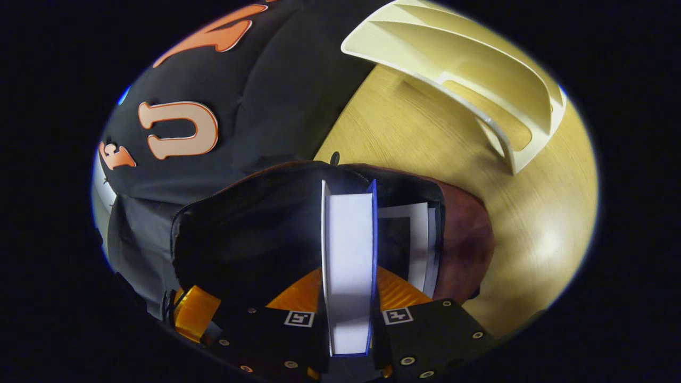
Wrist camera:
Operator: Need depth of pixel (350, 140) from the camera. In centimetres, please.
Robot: Its depth is about 49.0 centimetres.
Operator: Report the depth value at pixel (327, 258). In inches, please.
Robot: 4.2 inches.
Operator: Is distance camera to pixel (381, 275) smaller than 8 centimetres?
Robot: nope
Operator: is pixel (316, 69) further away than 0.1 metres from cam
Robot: yep
